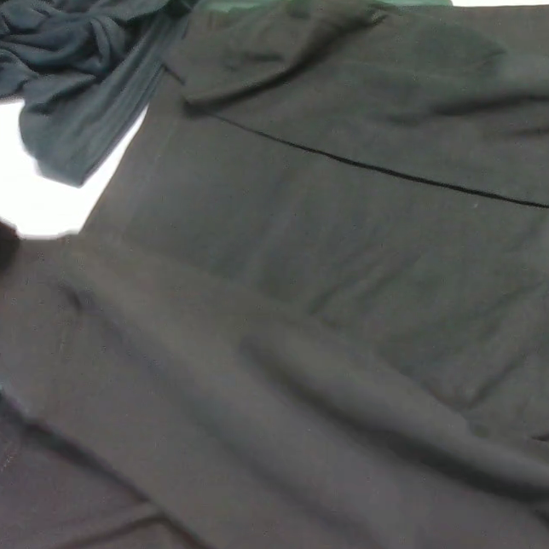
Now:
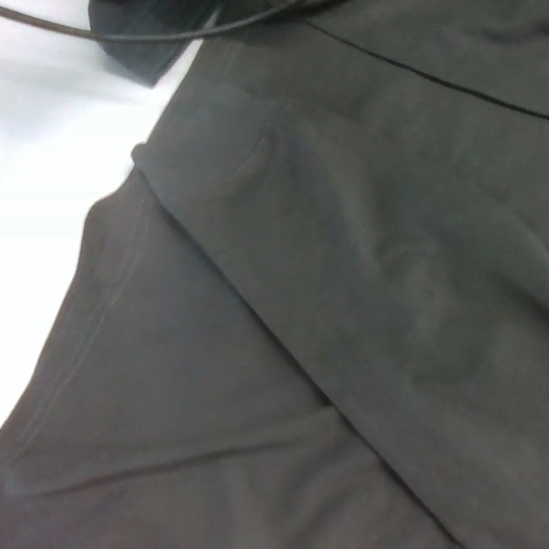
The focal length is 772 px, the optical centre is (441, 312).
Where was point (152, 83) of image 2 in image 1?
[80, 183]
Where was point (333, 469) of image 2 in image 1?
[267, 523]
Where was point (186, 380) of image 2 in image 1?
[120, 455]
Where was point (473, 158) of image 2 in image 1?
[384, 226]
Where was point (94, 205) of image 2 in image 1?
hidden
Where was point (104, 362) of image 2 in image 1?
[39, 446]
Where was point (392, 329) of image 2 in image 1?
[317, 386]
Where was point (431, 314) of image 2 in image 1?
[353, 369]
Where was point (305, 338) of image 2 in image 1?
[235, 403]
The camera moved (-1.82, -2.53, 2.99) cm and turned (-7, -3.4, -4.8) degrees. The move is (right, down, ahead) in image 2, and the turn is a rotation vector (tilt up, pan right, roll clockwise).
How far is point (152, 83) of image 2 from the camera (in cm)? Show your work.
In image 1: (80, 183)
Lens distortion: small
With the camera's turn undone = (80, 183) rotated by (7, 3.4, 4.8) degrees = (140, 60)
Parallax in y = 60 - 83 = -23 px
Pixels from centre = 60 - 312 = -252 px
Depth = (focal length · move down - pixels from centre · move ahead) / parallax = (772 · (-2.53) - (-252) · 2.99) / (-23) = (-1953.16 - (-753.48)) / (-23) = -1199.68 / (-23) = 52.2 cm
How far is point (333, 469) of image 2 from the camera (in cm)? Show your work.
In image 1: (267, 523)
Lens distortion: small
With the camera's turn undone = (267, 523) rotated by (7, 3.4, 4.8) degrees = (306, 410)
Parallax in y = 410 - 469 = -59 px
Pixels from centre = 410 - 312 = 98 px
Depth = (focal length · move down - pixels from centre · move ahead) / parallax = (772 · (-2.53) - 98 · 2.99) / (-59) = (-1953.16 - 293.02) / (-59) = -2246.18 / (-59) = 38.1 cm
